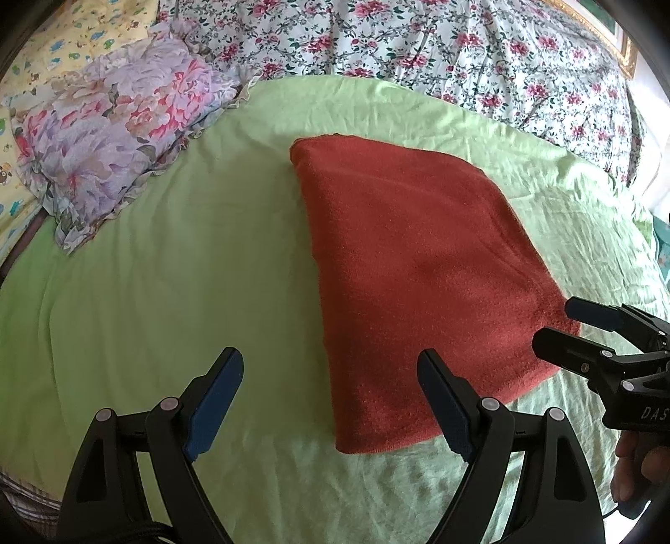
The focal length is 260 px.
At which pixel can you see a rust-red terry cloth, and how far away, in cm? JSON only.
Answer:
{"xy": [414, 268], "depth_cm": 18.4}

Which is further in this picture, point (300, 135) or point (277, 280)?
point (300, 135)

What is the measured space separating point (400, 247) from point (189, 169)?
0.981 ft

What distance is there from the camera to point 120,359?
0.169m

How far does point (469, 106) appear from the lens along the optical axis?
0.369 metres

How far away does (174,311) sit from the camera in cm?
19.8

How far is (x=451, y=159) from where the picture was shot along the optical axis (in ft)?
0.863

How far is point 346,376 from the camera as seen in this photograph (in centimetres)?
15.0

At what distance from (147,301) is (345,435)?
0.680 ft

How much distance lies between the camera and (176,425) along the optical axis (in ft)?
0.207

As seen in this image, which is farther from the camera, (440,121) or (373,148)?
(440,121)

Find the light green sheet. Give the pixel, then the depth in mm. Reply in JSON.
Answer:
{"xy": [188, 260], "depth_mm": 224}

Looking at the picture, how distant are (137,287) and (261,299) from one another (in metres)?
0.136

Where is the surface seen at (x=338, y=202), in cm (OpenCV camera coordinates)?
(0.6, -6.2, 19.7)

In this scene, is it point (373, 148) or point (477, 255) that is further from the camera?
point (373, 148)

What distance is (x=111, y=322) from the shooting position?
0.184 metres

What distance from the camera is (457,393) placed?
78mm

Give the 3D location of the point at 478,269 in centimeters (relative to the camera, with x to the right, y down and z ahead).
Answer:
(12.4, -1.0, 19.2)

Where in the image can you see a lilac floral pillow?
[112,142]

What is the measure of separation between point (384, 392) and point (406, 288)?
7.2cm
